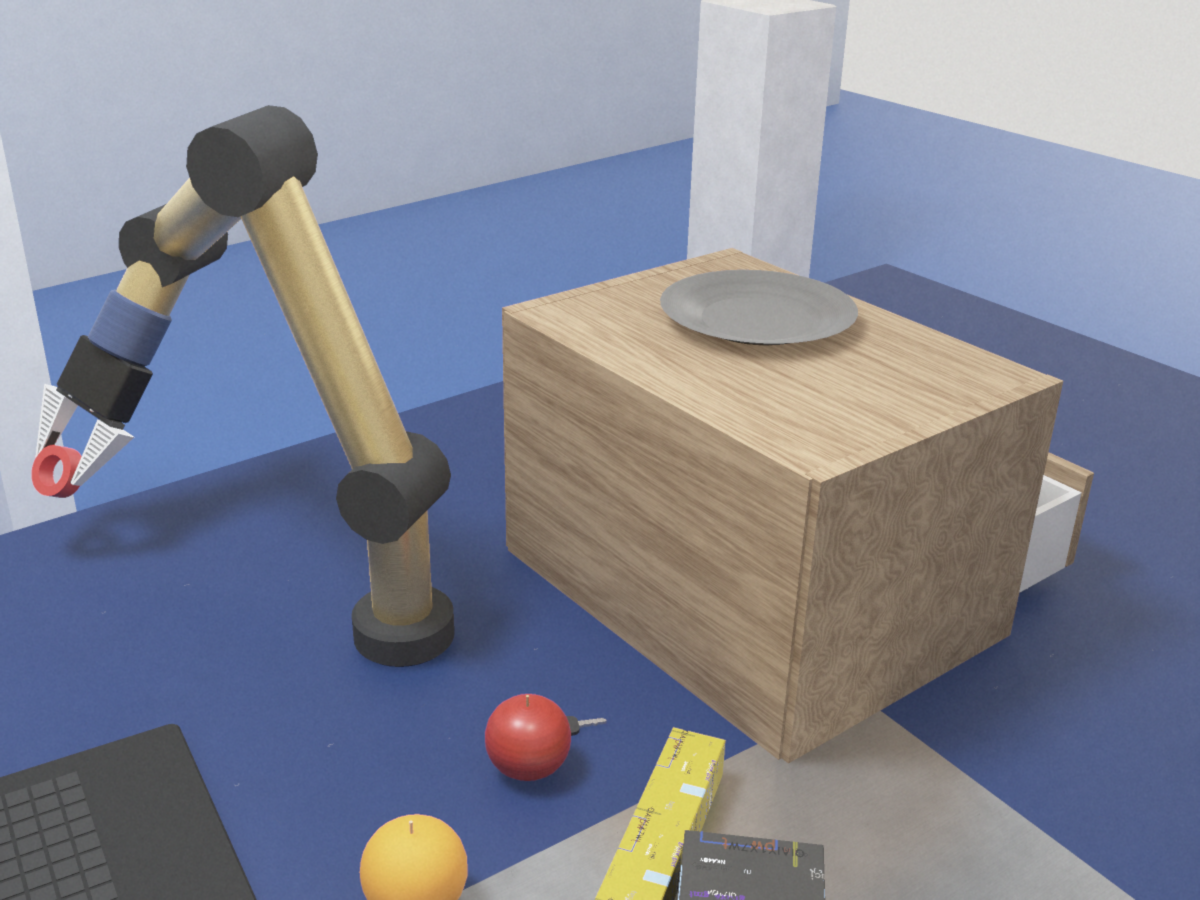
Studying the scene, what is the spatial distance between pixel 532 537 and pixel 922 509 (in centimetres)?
42.3

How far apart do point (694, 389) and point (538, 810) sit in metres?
0.368

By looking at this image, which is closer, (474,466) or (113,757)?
(113,757)

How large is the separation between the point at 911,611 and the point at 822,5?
7.689 feet

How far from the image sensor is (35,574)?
130.6cm

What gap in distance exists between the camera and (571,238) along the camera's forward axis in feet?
13.978

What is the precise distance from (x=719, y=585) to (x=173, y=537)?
627 mm

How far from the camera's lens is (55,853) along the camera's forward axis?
0.959 m

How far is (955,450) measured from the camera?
3.449 ft

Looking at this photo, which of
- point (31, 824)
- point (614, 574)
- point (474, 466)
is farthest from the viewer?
point (474, 466)

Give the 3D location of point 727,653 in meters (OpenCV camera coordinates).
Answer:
(0.109, 0.174, 1.099)

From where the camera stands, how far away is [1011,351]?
1853 millimetres

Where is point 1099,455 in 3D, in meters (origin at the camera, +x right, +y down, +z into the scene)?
(0.612, 0.007, 1.577)

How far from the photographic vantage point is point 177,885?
0.936 meters

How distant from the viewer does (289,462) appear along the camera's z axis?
1.522m

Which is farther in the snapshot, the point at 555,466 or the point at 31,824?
the point at 555,466

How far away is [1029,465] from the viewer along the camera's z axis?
113.8 centimetres
